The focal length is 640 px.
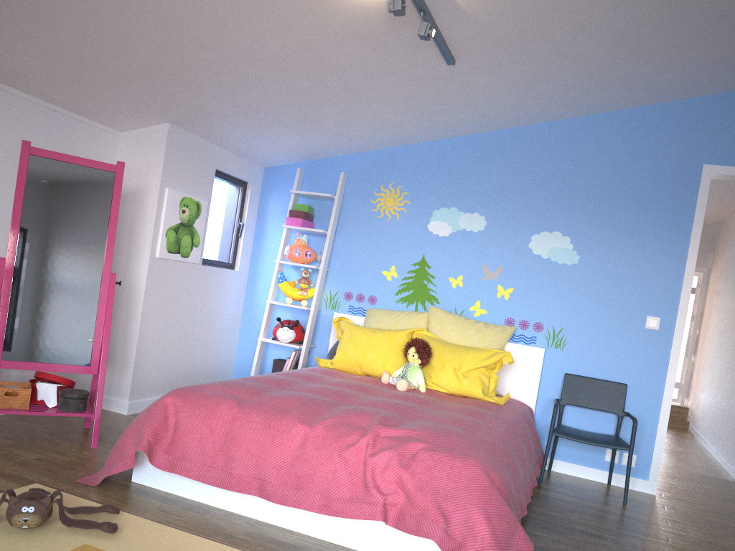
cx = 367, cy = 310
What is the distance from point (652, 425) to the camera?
4098mm

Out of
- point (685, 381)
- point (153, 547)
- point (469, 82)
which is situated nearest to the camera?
point (153, 547)

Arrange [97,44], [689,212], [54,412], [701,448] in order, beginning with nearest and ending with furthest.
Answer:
[97,44] < [54,412] < [689,212] < [701,448]

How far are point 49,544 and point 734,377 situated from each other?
7.14 meters

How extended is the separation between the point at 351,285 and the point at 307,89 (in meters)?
1.65

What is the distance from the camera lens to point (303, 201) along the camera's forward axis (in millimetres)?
4958

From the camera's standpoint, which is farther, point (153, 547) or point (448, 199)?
point (448, 199)

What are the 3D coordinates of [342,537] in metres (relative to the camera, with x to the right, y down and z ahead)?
(-0.10, 0.90, 2.51)

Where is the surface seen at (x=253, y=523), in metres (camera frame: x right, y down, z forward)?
(-0.46, 0.87, 2.59)

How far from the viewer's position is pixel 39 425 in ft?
11.4

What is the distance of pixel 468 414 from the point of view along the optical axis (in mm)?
3260

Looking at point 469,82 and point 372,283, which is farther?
point 372,283

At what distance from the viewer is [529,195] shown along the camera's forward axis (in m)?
4.38

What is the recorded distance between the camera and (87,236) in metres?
3.33

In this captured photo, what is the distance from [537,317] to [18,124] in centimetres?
334

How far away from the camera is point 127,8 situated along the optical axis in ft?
8.53

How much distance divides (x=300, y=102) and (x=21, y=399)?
7.21 feet

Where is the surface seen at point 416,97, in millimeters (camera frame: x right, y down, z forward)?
(292, -1262, 3774)

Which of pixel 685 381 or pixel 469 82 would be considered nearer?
pixel 469 82

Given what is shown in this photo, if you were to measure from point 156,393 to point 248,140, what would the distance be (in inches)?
72.0

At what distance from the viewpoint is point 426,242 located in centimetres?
462

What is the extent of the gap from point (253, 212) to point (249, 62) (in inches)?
76.8

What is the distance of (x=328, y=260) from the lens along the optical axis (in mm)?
4743
